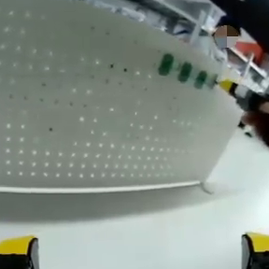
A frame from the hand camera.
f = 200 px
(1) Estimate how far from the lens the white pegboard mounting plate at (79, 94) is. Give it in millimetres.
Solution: 322
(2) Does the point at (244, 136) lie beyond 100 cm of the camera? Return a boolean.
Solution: true
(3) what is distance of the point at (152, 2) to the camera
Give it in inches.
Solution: 84
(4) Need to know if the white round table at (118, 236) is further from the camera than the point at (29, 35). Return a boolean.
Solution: true
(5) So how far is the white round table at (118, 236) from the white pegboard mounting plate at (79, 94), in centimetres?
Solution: 28
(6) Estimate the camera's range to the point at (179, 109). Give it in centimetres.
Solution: 43
